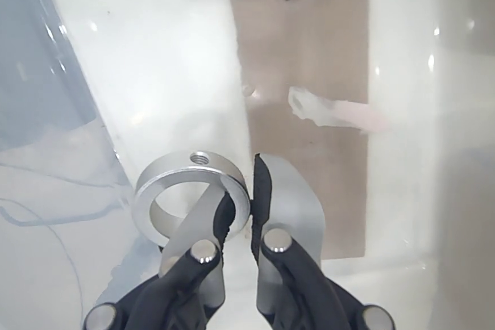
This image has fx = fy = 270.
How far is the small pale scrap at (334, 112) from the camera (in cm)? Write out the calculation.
Actual span ≈ 5.0 cm
Edge pixels: (288, 101), (385, 125)
Span in the image = √((385 - 288)² + (125 - 101)²) = 100 px
Distance from the camera = focal length × actual span / span in the image = 270 × 5.0 / 100 = 13.5 cm
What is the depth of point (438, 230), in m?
0.154
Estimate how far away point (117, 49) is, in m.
0.129
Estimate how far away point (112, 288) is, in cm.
14.7
